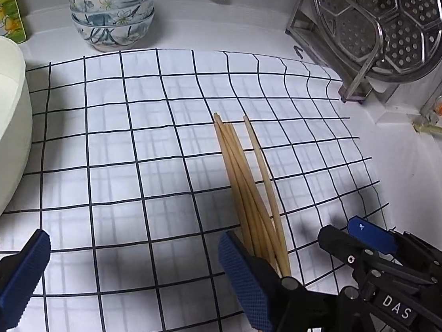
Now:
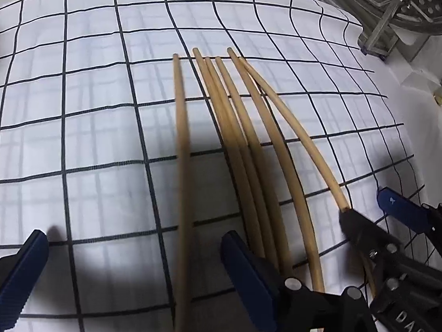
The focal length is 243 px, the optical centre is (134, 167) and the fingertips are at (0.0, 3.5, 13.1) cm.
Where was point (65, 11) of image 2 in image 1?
[123, 76]
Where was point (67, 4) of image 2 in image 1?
[123, 70]
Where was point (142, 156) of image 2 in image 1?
[189, 189]
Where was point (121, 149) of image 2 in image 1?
[177, 185]
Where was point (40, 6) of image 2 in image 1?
[100, 67]
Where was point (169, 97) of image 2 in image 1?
[203, 152]
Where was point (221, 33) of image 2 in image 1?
[234, 101]
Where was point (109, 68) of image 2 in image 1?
[162, 128]
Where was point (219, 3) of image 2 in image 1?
[233, 75]
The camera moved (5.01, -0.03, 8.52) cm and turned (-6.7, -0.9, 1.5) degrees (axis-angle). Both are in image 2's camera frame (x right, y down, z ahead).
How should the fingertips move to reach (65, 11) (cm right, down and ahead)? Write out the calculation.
In image 1: (123, 76)
Lens distortion: too large to triangulate
Estimated depth ≈ 18.5 cm
Right of the camera ≈ -6.4 cm
Down from the camera ≈ -14.4 cm
Offset = (right, down, depth) - fingertips = (-6.4, -14.4, 18.5) - (0.0, 3.5, 13.1) = (-6.4, -17.9, 5.4) cm
Between the fingers? no
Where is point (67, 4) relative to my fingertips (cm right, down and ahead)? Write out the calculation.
In image 1: (123, 70)
Lens distortion: too large to triangulate
Estimated depth ≈ 18.5 cm
Right of the camera ≈ -6.4 cm
Down from the camera ≈ -15.3 cm
Offset = (right, down, depth) - fingertips = (-6.4, -15.3, 18.5) - (0.0, 3.5, 13.1) = (-6.4, -18.8, 5.4) cm
Between the fingers? no
